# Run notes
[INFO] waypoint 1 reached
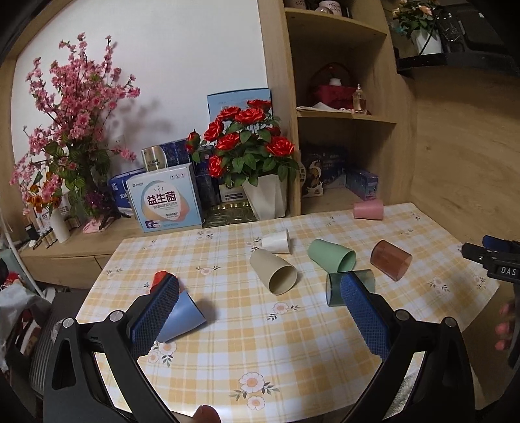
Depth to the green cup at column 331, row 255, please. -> Looks like 16.1 in.
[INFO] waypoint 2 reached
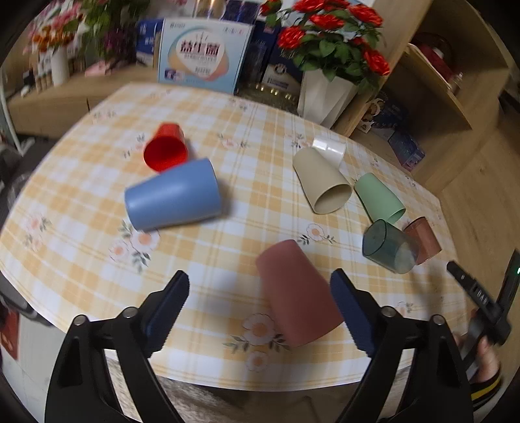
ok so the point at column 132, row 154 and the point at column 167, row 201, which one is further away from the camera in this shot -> The point at column 132, row 154, it's more distant.
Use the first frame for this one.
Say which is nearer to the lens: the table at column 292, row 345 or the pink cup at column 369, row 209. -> The table sits closer.
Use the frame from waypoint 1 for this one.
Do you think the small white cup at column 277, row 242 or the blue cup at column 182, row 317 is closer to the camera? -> It's the blue cup.
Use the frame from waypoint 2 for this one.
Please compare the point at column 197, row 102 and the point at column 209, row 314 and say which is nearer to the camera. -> The closer one is the point at column 209, row 314.
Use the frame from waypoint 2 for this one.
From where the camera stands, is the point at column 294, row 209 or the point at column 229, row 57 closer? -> The point at column 294, row 209, it seems.
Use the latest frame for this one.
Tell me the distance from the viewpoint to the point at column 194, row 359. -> Roughly 6.4 in.
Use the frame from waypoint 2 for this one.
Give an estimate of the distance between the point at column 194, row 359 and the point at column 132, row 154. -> approx 12.4 in
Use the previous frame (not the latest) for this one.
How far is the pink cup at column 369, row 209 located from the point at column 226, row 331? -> Best guess: 22.5 in.
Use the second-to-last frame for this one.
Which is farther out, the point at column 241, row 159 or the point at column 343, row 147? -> The point at column 343, row 147 lies farther out.
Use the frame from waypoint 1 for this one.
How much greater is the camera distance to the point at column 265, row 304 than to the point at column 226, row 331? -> Roughly 2.1 in farther from the camera.
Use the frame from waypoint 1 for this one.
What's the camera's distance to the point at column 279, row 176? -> Maybe 22.2 in.
